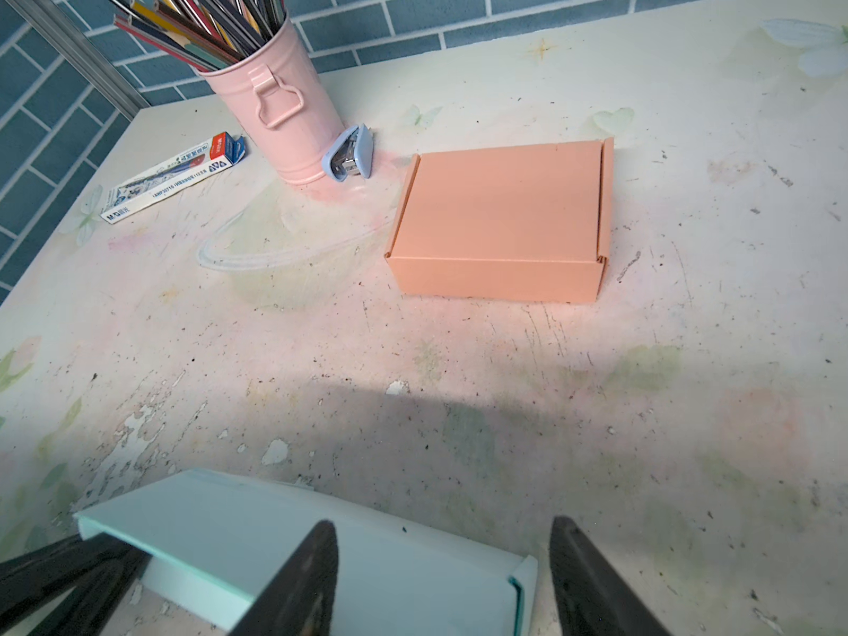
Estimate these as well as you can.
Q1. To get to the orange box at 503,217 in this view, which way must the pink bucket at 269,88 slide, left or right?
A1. Right.

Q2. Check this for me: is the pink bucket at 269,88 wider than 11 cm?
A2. Nope.

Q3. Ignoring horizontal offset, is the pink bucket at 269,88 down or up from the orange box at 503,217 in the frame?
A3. Up.

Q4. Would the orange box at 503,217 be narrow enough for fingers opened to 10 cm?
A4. Nope.

